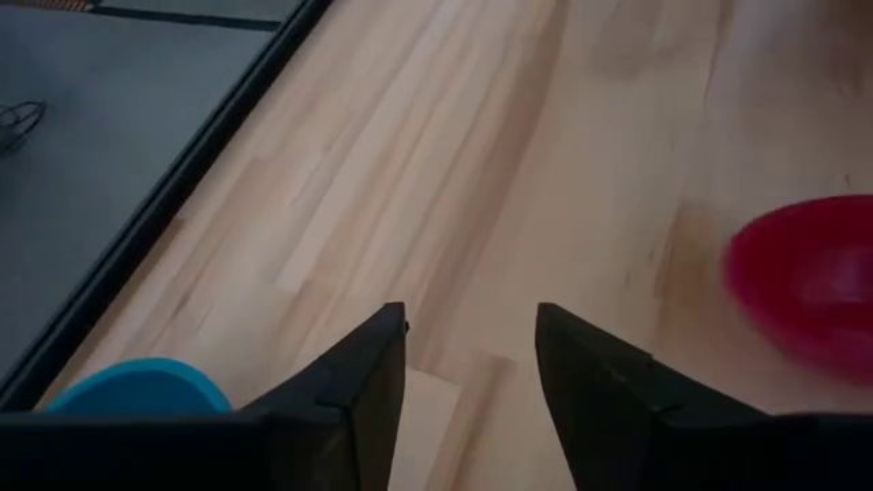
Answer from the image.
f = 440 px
Q1. distance from fingertips to the blue bowl located at 137,388?
A1. 241 mm.

Q2. The pink bowl located at 805,277, relative to the gripper: left side or right side?
A2. Right.

Q3. Along the approach vector, what's the offset from the TCP to the pink bowl located at 805,277?
A3. 123 mm.

